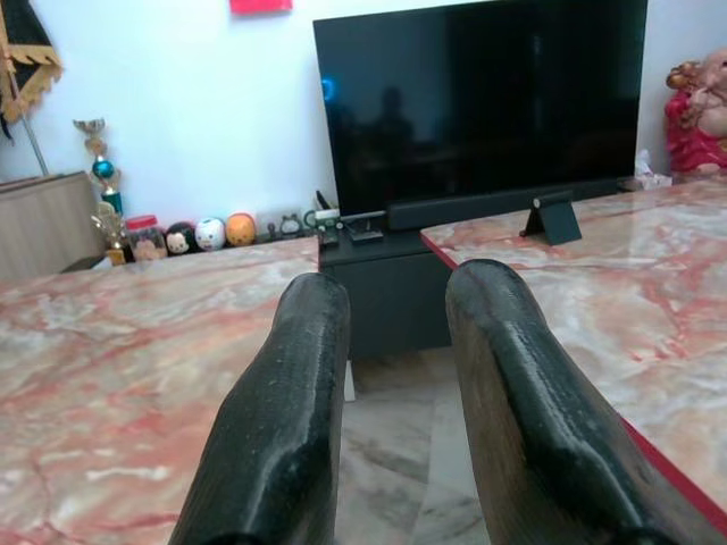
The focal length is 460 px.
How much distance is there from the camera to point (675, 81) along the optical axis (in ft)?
5.09

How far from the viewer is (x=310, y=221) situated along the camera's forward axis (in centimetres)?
166.8

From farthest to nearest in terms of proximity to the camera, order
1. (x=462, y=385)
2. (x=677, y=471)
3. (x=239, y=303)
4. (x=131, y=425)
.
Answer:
(x=239, y=303), (x=131, y=425), (x=677, y=471), (x=462, y=385)

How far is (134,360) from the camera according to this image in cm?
56.7

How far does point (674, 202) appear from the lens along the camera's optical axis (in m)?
0.90

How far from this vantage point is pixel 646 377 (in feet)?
1.33

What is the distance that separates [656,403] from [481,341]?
14.92 inches

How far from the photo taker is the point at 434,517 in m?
1.15

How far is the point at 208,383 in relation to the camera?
49.7 cm

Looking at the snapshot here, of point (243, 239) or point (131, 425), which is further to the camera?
point (243, 239)

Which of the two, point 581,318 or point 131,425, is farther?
point 581,318

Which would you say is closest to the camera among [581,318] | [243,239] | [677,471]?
[677,471]

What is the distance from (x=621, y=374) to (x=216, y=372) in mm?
413

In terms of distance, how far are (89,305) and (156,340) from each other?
9.86 inches

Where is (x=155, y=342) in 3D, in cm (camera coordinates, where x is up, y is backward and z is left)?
(-9.2, -60.9, 27.9)

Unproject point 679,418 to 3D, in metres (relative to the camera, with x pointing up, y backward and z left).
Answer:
(-0.113, -0.355, -0.245)

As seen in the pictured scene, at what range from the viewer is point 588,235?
0.78 metres

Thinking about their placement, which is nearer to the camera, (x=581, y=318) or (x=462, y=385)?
(x=462, y=385)

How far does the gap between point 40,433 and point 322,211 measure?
4.127 feet

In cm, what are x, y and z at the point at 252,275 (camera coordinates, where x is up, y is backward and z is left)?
(-0.4, -82.6, 20.2)

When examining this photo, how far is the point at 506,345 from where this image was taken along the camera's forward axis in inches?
2.85

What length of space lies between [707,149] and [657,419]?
1.61 metres

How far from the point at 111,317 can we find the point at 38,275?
0.73 meters
